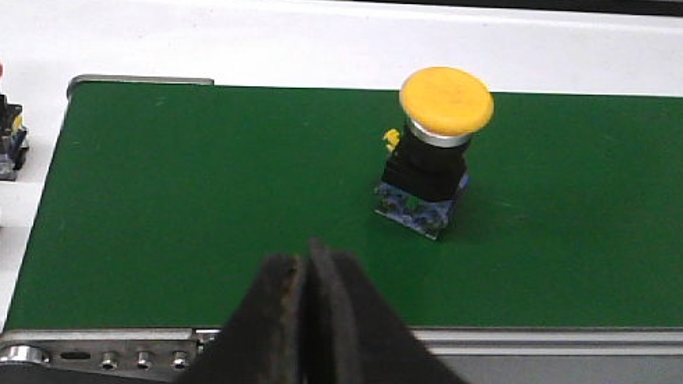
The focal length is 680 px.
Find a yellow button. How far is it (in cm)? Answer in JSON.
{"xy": [448, 102], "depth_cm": 27.2}
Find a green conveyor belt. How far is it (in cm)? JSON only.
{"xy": [603, 213], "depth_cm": 33.6}
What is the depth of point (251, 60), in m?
0.501
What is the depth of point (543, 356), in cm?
30.9
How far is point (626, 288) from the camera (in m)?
0.307
